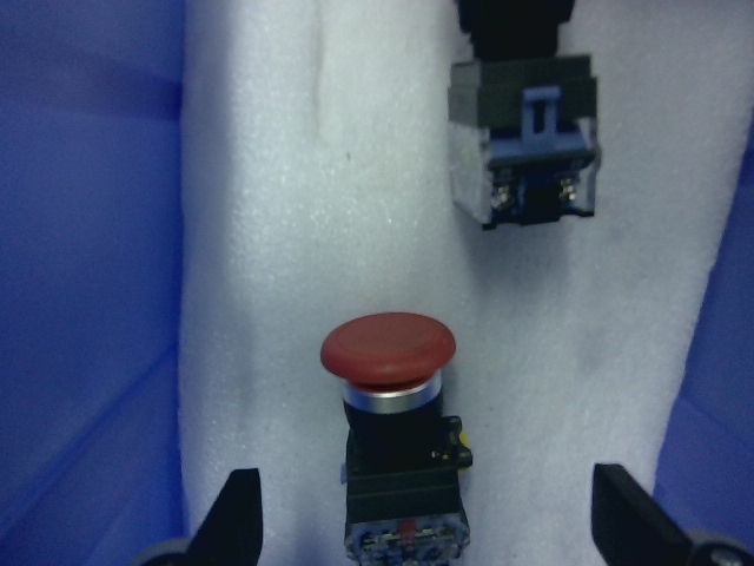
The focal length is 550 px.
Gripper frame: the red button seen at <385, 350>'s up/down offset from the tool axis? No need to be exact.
up by 4 centimeters
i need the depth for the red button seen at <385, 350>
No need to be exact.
15 centimeters
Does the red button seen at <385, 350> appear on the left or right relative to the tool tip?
left
